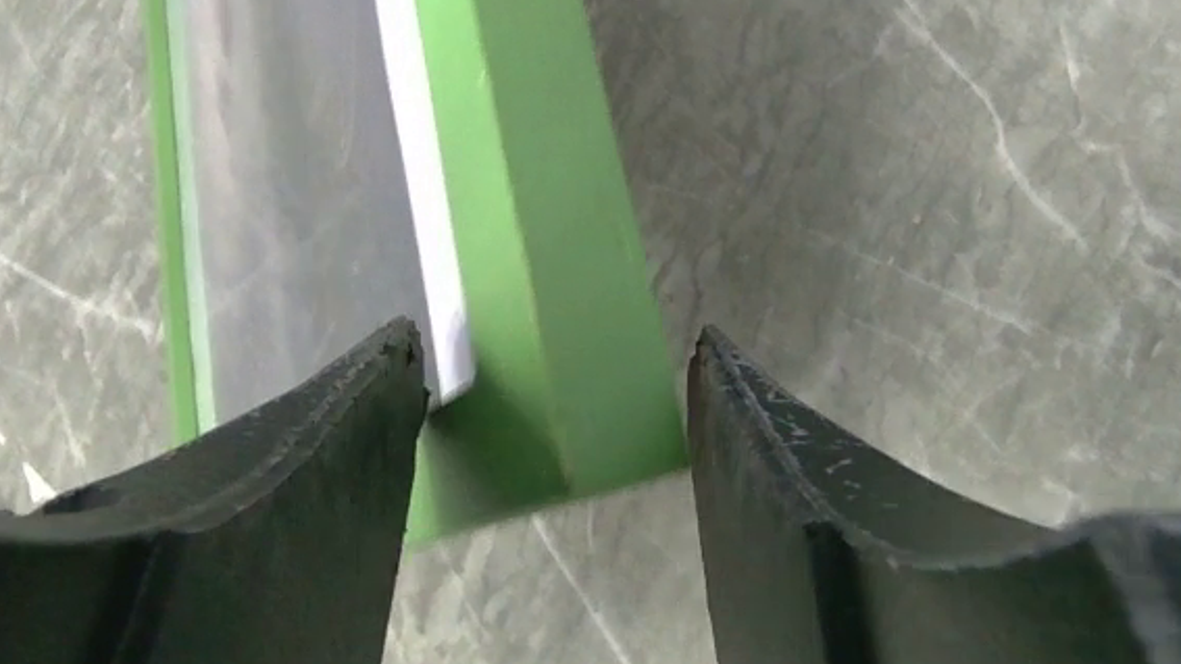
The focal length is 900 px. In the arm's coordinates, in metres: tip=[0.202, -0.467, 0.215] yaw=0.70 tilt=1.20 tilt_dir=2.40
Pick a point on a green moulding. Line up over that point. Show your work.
Green moulding: at (561, 431)
Spot straight below the gripper: (556, 340)
Offset right in the image ≈ 0.011 m
Offset up in the image ≈ -0.017 m
Image right, in the arm's axes = (cos(yaw), sin(yaw)) = (cos(0.70), sin(0.70)) = (0.765, 0.644)
Image up, in the arm's axes = (-sin(yaw), cos(yaw)) = (-0.644, 0.765)
Move = offset right × image right + offset up × image up = 0.011 × (0.765, 0.644) + (-0.017) × (-0.644, 0.765) = (0.019, -0.006) m
Target = tip + move = (0.202, -0.467) + (0.019, -0.006) = (0.221, -0.473) m
Length of the move = √(0.019² + (-0.006)²) = 0.01992 m
Lined up to begin with (within 0.02 m)? 0.01992 < 0.02, so yes
